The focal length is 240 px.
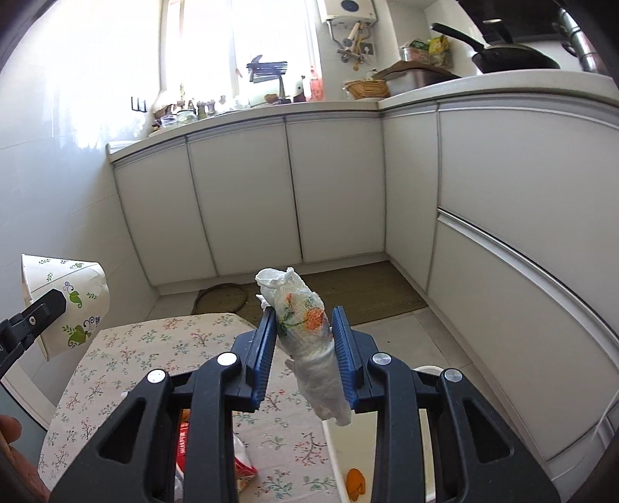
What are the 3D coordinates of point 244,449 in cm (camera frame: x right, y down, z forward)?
(-7.9, 25.4, 22.9)

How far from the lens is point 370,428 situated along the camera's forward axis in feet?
1.155

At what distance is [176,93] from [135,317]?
1392 millimetres

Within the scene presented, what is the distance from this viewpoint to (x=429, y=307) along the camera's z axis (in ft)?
2.704

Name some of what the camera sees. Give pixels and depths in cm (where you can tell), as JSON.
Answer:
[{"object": "orange scrap", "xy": [356, 479]}, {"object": "brown floor mat", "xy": [348, 290], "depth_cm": 99.8}, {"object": "crumpled plastic wrapper", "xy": [305, 332], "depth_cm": 10.5}, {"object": "white bin", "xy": [359, 445], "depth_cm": 31.8}]

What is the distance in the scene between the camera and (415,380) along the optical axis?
66 millimetres

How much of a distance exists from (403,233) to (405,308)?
11.60 inches

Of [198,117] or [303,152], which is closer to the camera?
[303,152]

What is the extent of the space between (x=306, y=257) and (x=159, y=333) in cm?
72.0

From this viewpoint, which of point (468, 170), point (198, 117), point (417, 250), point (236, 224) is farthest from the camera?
point (198, 117)

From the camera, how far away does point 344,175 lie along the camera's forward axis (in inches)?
36.38

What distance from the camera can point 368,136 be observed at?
860mm

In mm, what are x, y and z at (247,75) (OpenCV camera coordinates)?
(-302, -948, 959)

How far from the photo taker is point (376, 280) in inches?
40.78

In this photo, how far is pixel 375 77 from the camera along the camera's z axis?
0.662 m

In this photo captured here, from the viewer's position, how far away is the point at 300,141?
0.846 metres

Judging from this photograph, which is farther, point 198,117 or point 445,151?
point 198,117

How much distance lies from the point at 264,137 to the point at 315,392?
2.948ft
